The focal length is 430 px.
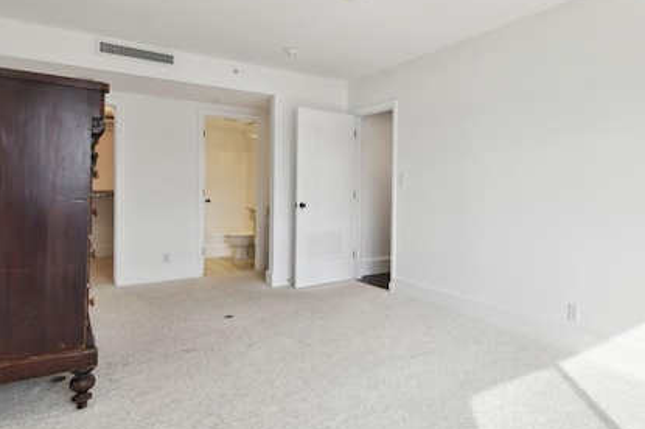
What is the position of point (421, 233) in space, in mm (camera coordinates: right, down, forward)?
(995, 186, 4163)

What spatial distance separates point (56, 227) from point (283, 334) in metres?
1.66

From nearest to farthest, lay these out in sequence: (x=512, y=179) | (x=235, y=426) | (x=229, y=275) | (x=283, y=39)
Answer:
(x=235, y=426) < (x=512, y=179) < (x=283, y=39) < (x=229, y=275)

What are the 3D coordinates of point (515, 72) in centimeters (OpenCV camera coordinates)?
(151, -111, 312)

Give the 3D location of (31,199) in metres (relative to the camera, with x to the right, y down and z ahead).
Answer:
(-1.36, -0.08, 2.29)

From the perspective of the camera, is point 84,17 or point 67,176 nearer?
point 67,176

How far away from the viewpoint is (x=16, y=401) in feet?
8.31

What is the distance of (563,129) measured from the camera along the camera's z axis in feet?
9.20

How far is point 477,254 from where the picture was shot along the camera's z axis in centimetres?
355

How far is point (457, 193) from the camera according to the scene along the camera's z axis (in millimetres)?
3729

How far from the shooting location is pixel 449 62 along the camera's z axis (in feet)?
12.2

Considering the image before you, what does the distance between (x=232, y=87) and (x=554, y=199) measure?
3304 mm

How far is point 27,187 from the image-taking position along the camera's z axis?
227 cm

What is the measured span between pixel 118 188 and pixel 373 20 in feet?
11.0

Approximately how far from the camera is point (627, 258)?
247 centimetres

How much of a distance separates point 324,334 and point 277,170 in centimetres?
214

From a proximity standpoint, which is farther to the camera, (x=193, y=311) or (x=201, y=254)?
(x=201, y=254)

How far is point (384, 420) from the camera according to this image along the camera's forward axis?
6.96 ft

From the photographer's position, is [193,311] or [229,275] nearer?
[193,311]

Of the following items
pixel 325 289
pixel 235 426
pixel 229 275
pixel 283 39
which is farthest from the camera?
pixel 229 275

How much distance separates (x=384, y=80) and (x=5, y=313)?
3677 mm

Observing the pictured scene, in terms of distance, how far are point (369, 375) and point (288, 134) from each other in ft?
10.0

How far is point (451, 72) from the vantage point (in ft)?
12.2
